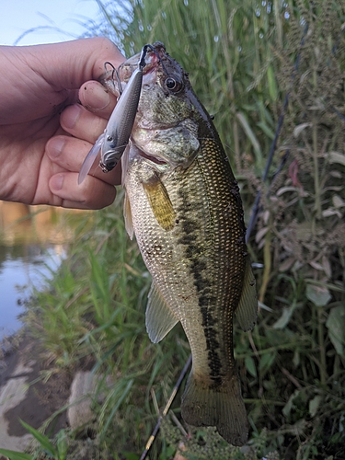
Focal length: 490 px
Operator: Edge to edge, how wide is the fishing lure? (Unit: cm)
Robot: 1.5 centimetres wide.
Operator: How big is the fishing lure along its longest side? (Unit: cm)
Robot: Probably 9.7 centimetres.
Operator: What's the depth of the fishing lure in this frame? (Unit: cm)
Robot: 30.8 centimetres, roughly.
